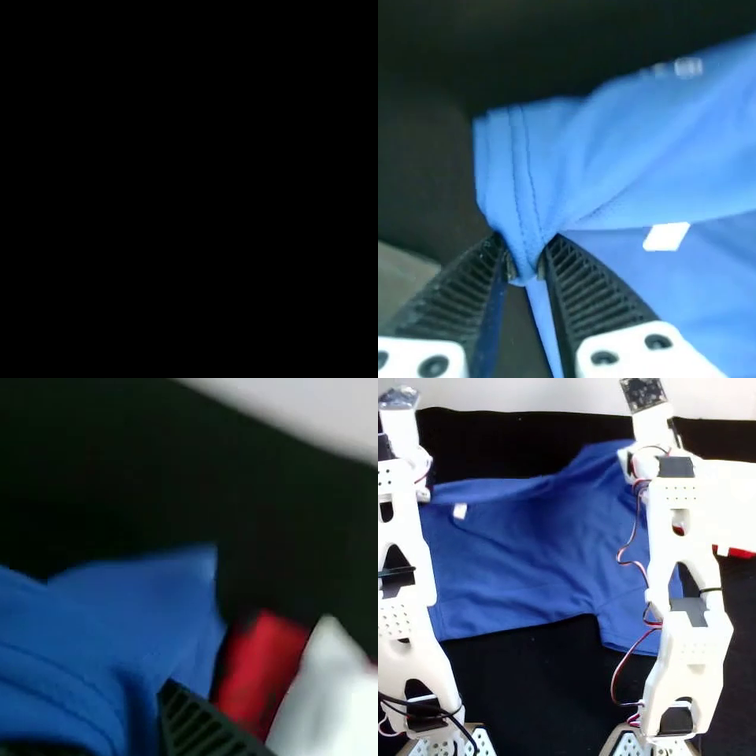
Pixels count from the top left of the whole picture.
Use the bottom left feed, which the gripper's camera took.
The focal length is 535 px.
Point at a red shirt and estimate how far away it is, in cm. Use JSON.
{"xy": [257, 662], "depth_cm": 23.9}
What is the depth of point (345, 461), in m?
0.30
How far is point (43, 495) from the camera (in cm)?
25.7
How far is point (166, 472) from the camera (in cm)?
27.6
